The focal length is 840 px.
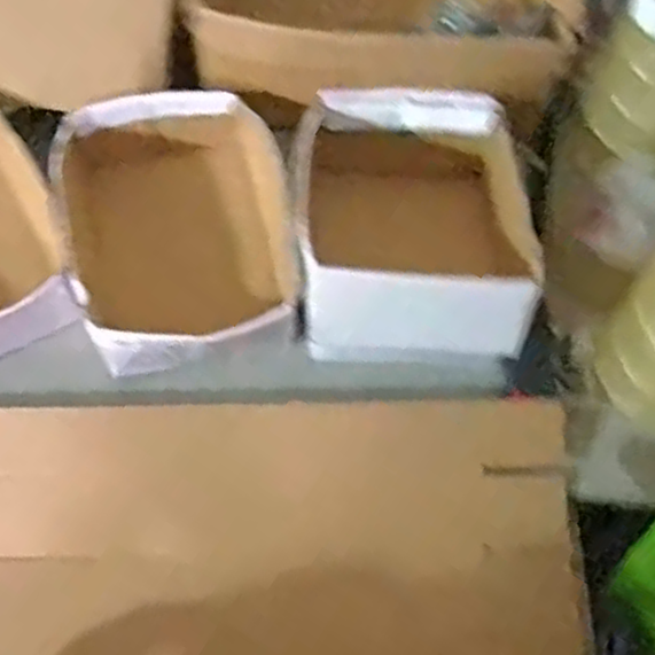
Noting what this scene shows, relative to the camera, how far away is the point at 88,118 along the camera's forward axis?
2.364ft

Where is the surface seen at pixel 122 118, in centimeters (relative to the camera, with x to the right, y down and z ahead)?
(-17.8, -17.9, 72.9)

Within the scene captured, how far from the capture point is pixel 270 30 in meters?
0.73

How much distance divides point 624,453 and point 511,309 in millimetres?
179

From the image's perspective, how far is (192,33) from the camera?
2.360ft

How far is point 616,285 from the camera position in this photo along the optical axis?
713mm

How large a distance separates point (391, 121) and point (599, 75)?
0.20 m

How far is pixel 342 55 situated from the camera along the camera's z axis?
2.442 ft

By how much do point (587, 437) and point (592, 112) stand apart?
300 mm

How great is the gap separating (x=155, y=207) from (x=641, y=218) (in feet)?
1.37

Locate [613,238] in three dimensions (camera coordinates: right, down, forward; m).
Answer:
(0.238, -0.073, 0.723)

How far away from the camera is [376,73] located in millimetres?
749

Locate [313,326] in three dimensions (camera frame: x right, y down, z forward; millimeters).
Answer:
(-11, 0, 626)

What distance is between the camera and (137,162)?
76.4 centimetres

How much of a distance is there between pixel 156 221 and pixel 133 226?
0.02m

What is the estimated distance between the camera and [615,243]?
0.72m

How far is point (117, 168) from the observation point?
76.6cm
